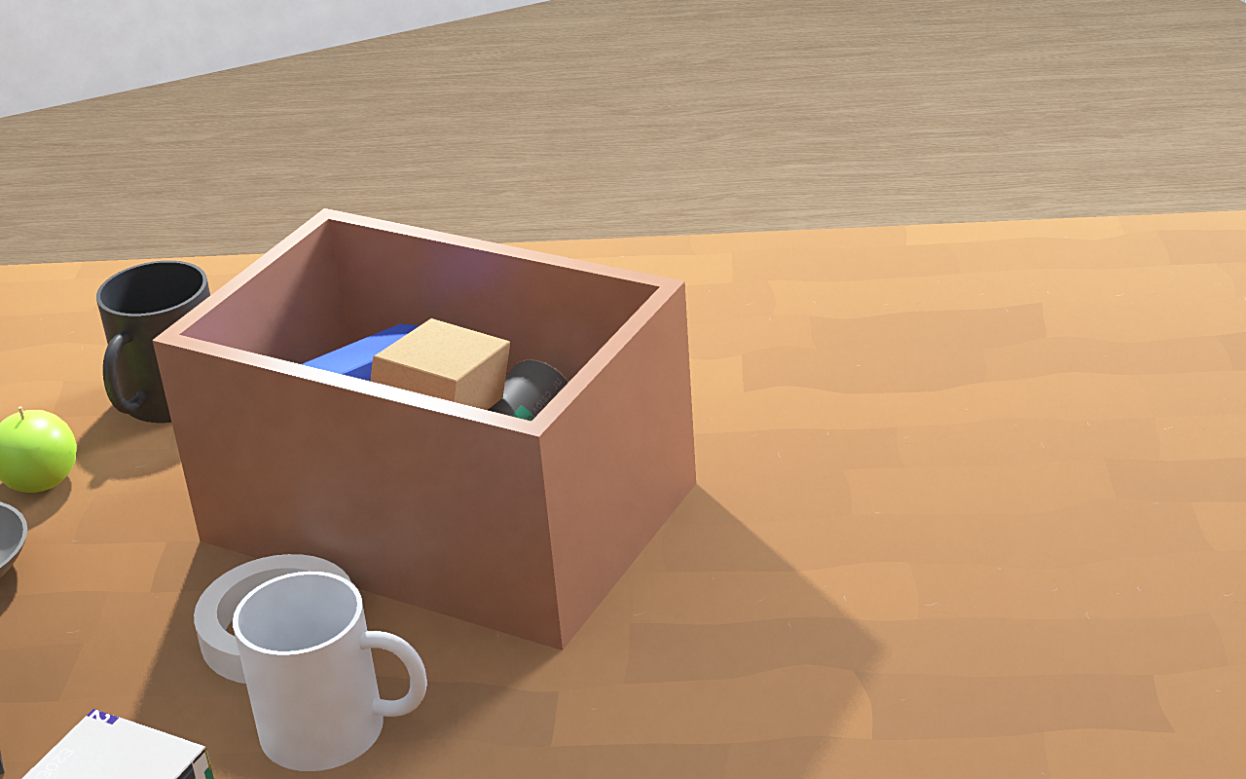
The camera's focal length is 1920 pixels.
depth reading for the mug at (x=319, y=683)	3.7 feet
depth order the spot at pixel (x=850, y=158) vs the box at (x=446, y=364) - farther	The spot at pixel (x=850, y=158)
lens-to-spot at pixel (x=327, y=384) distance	4.0 feet
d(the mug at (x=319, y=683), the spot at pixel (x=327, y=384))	0.7 feet
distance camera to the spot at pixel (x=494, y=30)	14.9 feet
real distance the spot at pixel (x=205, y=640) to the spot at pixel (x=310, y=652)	0.5 feet
